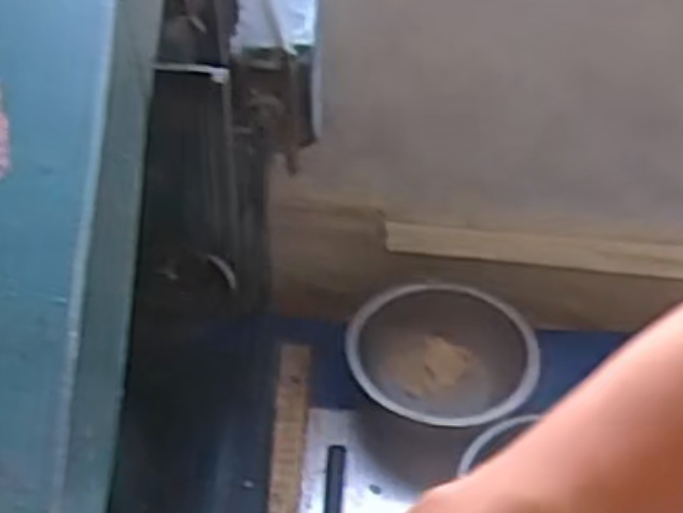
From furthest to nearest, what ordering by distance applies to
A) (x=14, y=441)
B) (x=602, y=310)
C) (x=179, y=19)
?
(x=602, y=310) → (x=179, y=19) → (x=14, y=441)

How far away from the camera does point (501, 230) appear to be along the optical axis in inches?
45.06

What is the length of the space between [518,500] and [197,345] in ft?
2.387

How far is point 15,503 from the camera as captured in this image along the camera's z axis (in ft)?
1.028

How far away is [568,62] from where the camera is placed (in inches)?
39.79

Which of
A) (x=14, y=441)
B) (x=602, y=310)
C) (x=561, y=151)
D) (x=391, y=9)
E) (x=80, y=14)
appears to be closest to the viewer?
(x=14, y=441)

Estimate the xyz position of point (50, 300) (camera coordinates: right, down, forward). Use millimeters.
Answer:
(-98, 15, 366)

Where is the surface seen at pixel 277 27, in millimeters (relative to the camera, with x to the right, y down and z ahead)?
(-47, -165, 792)

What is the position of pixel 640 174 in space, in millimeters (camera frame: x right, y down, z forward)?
(296, -81, 1102)

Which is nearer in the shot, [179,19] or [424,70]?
[179,19]

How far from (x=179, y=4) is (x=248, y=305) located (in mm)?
471

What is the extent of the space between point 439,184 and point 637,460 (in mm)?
714

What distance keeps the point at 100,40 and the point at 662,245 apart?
81.8 centimetres

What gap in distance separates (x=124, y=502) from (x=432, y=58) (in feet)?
1.585

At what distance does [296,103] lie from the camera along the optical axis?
79.3 centimetres

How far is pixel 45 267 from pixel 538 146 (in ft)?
2.543

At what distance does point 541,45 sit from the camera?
995 mm

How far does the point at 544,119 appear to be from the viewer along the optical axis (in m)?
1.060

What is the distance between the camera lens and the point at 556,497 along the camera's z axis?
402 millimetres

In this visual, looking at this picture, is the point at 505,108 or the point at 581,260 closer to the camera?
the point at 505,108

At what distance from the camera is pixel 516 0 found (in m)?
0.959

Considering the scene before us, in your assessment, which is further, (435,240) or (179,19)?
(435,240)

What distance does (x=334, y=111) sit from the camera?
1.038 metres
